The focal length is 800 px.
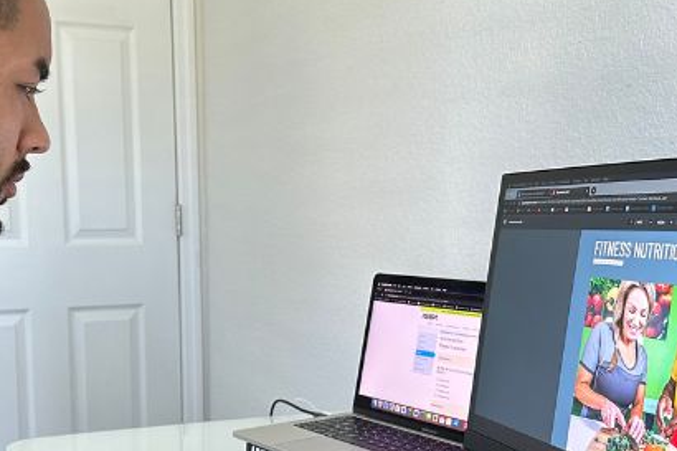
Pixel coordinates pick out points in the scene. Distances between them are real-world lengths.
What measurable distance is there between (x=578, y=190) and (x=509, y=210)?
11 cm

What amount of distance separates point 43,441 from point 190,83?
4.49ft

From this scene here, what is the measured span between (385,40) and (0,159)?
792 millimetres

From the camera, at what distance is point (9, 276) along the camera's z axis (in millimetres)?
2237

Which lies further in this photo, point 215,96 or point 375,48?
point 215,96

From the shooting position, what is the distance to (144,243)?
241cm

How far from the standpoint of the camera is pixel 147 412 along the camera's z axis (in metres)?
2.42

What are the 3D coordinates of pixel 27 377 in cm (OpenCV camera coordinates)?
(-91, 45, 226)

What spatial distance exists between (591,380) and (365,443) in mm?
410

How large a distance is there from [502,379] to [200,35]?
1833 mm

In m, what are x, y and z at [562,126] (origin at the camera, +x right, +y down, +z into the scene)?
(0.30, -0.13, 1.11)

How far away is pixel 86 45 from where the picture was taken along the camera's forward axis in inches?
90.6

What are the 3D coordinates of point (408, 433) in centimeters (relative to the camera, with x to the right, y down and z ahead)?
(10, 29, 111)

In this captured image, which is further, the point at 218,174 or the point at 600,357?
the point at 218,174

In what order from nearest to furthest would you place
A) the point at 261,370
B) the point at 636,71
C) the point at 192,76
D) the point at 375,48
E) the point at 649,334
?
the point at 649,334, the point at 636,71, the point at 375,48, the point at 261,370, the point at 192,76

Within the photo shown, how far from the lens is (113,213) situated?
2367 mm

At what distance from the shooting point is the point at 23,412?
225cm

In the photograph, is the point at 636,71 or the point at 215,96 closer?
the point at 636,71

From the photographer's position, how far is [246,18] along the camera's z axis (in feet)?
6.82

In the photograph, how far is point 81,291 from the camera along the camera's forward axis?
233cm

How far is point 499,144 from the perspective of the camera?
1.21 m

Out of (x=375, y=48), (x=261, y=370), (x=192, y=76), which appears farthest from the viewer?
(x=192, y=76)

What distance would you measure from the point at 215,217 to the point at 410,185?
3.48 ft
